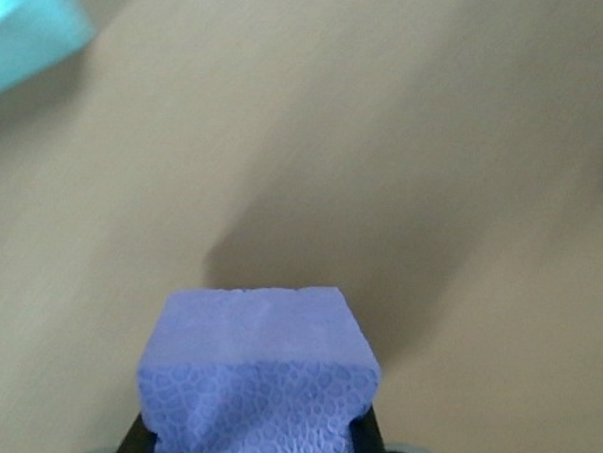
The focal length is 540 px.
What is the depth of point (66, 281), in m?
0.198
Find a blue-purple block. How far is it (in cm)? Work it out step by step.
Pixel: (256, 378)
Edge pixels: (144, 419), (356, 417)
Span in the image = √((356 − 144)² + (419 − 417)²) = 212 px
True span ≈ 5.2 cm
Distance from the camera = focal length × true span / span in the image = 540 × 5.2 / 212 = 13.2 cm
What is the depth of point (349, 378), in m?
0.135
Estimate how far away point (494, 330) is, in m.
0.209
